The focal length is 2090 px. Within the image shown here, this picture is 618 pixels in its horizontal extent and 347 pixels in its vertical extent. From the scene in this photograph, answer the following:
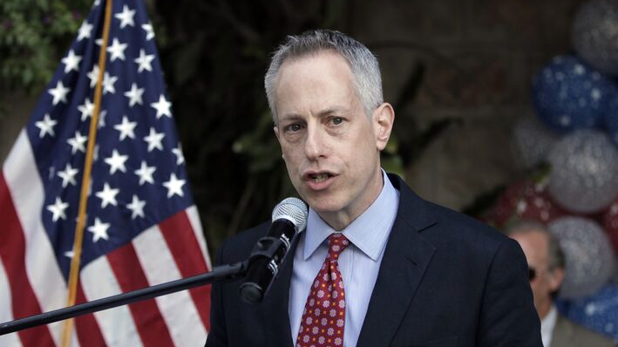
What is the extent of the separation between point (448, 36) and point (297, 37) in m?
6.83

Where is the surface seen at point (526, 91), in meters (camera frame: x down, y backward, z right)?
(-0.40, -10.30, 1.08)

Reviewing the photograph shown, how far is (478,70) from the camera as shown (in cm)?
1054

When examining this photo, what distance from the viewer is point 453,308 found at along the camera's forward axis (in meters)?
3.62

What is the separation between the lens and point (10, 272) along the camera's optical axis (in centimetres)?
637

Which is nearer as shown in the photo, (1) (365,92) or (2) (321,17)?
(1) (365,92)

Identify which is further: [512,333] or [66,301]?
[66,301]

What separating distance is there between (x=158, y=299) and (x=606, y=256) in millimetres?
2804

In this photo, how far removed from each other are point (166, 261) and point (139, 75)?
1.97 feet

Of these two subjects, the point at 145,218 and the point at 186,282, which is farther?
the point at 145,218

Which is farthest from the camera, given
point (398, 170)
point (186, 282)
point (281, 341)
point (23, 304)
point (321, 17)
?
point (321, 17)

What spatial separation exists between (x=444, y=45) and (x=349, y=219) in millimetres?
6905

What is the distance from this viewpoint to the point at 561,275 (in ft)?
25.4

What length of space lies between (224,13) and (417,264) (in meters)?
7.16

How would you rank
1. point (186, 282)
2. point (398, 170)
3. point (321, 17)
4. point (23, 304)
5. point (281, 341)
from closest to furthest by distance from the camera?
point (186, 282) < point (281, 341) < point (23, 304) < point (398, 170) < point (321, 17)

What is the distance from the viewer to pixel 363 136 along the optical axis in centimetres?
378

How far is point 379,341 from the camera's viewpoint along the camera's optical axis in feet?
11.7

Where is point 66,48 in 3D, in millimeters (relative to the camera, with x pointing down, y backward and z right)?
(-509, -8496, -987)

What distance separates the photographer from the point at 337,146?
3.70m

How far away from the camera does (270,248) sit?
303cm

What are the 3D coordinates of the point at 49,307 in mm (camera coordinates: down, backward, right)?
(407, -6338, -789)

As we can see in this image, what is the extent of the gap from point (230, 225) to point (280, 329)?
6.61 m

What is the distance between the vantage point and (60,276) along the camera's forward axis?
6.33m
